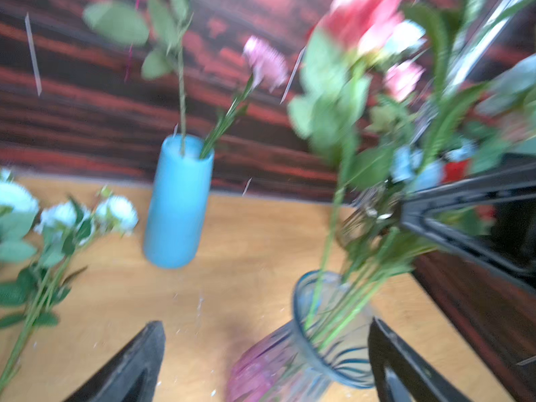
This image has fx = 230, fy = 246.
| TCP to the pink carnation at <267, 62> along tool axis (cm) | 28 |
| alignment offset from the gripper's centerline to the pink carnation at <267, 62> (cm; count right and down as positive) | [1, -11] |
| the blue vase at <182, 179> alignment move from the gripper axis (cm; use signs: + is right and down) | [-11, 3] |
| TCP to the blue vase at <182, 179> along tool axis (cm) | 24 |
